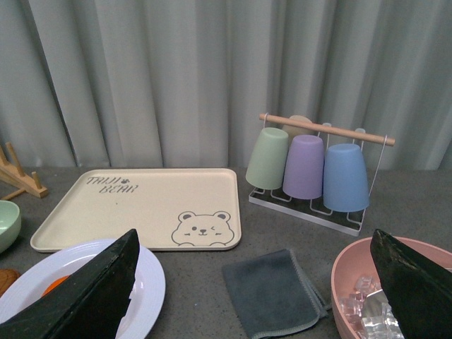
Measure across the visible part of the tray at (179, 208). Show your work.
Physical span ≈ 38.6 cm
Edges: (53, 210), (238, 209)
Apparent span = √((238 - 53)² + (210 - 209)²) = 185 px
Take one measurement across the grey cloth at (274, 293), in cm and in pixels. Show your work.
Physical span ≈ 11.9 cm
Edges: (235, 307), (310, 282)
Apparent span = √((310 - 235)² + (307 - 282)²) = 79 px
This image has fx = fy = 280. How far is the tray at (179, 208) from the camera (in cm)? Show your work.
Depth = focal length × physical span / apparent span = 280 × 38.6 / 185 = 58.4 cm
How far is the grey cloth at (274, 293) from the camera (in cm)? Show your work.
Depth = focal length × physical span / apparent span = 280 × 11.9 / 79 = 42.2 cm
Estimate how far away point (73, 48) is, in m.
0.596
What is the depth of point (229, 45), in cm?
63.3
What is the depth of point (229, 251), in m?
0.496
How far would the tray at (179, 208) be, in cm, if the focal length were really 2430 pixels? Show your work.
Depth = focal length × physical span / apparent span = 2430 × 38.6 / 185 = 507.0 cm
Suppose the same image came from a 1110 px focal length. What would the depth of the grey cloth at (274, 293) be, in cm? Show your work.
Depth = focal length × physical span / apparent span = 1110 × 11.9 / 79 = 167.2 cm
